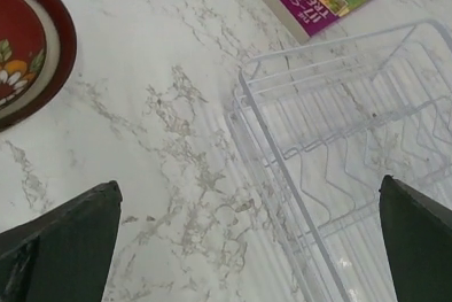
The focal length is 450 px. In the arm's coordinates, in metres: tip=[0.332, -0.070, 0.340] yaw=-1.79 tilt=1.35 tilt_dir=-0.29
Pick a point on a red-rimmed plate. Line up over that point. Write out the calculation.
Red-rimmed plate: pixel (59, 30)
Spot straight below the gripper: (138, 300)
Error right in the picture ≈ -0.112 m
Error up in the picture ≈ 0.242 m
Picture right, in the arm's axes = (cos(yaw), sin(yaw)) = (cos(-1.79), sin(-1.79)) = (-0.217, -0.976)
Picture up, in the arm's axes = (-sin(yaw), cos(yaw)) = (0.976, -0.217)
Move = error right × picture right + error up × picture up = -0.112 × (-0.217, -0.976) + 0.242 × (0.976, -0.217) = (0.260, 0.057) m
Target = tip + move = (0.332, -0.070) + (0.260, 0.057) = (0.592, -0.013) m
Length of the move = √(0.260² + 0.057²) = 0.266 m
Already lined up (within 0.02 m)? 0.266 ≥ 0.02, so no
